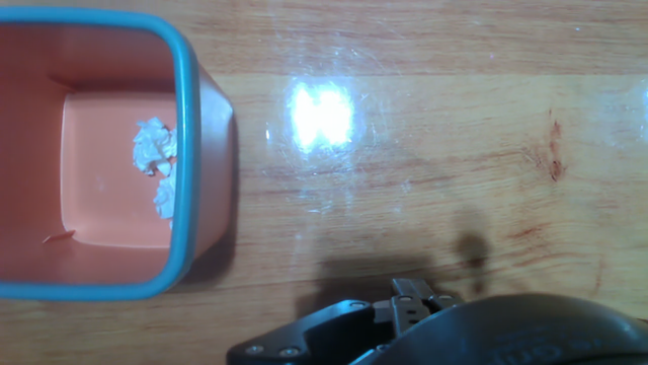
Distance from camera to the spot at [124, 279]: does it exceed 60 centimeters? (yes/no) No.
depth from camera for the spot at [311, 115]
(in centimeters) 39.9 centimeters.
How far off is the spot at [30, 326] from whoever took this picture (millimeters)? 399 millimeters.
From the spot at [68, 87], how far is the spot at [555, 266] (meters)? 0.441 meters.
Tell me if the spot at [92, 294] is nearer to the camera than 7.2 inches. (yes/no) No.
